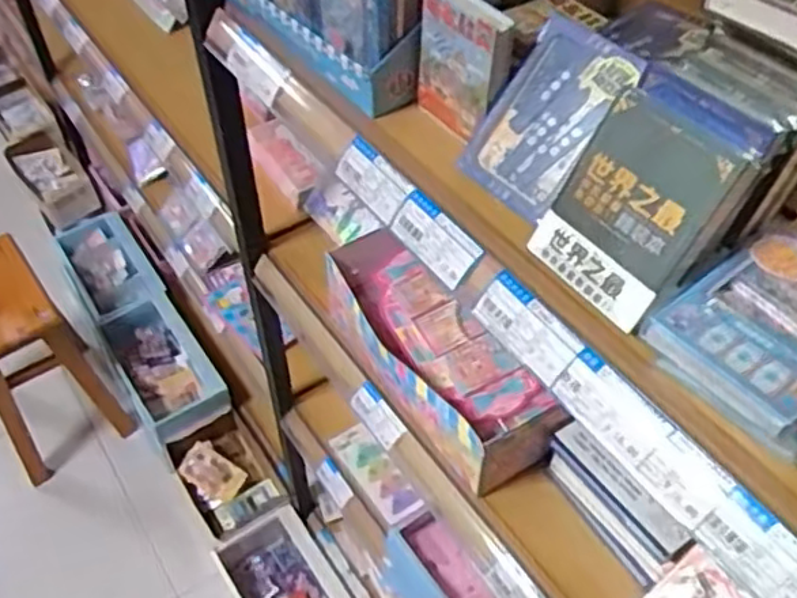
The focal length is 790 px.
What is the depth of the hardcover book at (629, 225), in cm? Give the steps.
Edge pixels: (696, 122), (583, 299)
True size ≈ 12.6 cm
Apparent size = √((696 - 583)² + (299 - 122)²) = 210 px
Depth = focal length · true size / apparent size = 790 · 12.6 / 210 = 47.4 cm
